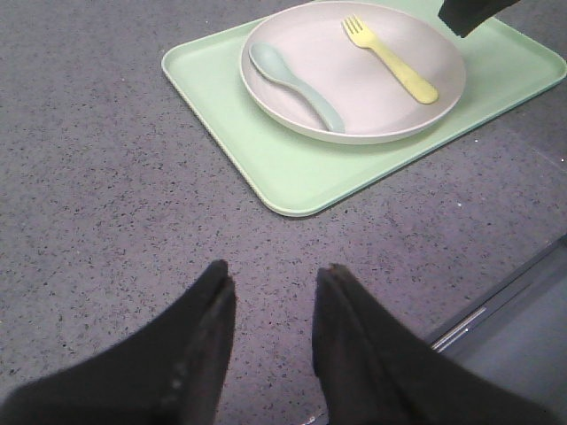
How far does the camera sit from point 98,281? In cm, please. 32 centimeters
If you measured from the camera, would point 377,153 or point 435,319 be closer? Point 435,319
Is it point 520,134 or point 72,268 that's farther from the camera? Point 520,134
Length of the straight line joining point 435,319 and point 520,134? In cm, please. 22 centimeters
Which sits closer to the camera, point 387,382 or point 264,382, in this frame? Point 387,382
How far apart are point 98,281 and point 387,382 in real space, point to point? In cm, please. 29 centimeters
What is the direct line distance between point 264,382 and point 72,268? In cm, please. 16 centimeters
